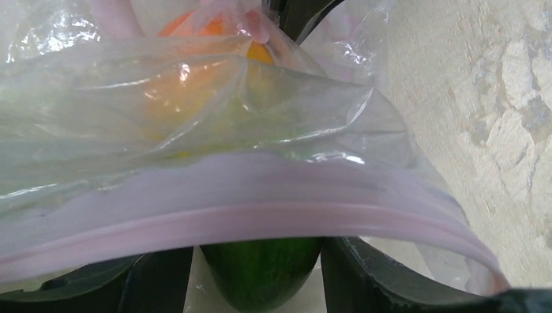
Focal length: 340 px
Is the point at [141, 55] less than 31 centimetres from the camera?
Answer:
yes
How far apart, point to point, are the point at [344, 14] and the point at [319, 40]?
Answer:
Roughly 2.3 centimetres in a straight line.
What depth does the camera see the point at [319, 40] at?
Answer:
Around 18.7 centimetres.
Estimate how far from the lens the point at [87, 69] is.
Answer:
15.6 centimetres from the camera.
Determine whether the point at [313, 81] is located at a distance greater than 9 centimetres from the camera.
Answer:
yes
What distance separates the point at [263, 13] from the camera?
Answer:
About 13.7 centimetres from the camera.
